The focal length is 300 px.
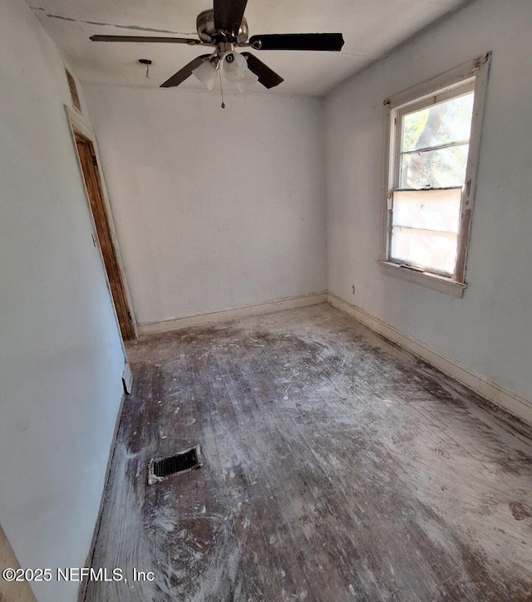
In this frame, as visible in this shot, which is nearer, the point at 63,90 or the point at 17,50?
the point at 17,50

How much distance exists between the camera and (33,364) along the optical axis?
1.14 metres

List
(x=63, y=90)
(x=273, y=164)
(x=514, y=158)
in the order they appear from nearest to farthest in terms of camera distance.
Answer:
(x=514, y=158) < (x=63, y=90) < (x=273, y=164)

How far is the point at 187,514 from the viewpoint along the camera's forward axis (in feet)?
4.93

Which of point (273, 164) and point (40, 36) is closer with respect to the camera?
point (40, 36)

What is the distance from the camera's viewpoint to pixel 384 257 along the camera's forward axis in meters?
3.02

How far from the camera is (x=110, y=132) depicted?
297cm

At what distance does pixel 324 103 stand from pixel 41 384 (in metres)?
3.93

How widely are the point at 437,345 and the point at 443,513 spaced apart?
1.42 metres

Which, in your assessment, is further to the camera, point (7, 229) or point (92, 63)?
point (92, 63)

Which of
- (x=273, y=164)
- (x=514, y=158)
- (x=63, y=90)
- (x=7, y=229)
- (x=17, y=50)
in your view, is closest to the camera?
(x=7, y=229)

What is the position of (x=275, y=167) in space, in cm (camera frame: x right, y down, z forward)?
(11, -161, 359)

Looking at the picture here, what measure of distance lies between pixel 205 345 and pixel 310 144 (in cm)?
271

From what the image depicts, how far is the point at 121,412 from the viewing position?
2.27 metres

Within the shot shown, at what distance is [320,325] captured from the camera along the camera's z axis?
3.56m

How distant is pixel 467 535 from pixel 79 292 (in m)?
2.32

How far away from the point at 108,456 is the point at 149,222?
7.79ft

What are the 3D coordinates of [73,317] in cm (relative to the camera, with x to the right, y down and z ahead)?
(-104, 9, 161)

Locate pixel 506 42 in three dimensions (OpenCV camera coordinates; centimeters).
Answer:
(138, -148, 171)

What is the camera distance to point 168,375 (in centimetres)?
274

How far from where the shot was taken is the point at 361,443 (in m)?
1.85

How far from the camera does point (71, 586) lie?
3.70 ft

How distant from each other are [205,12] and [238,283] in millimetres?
2673
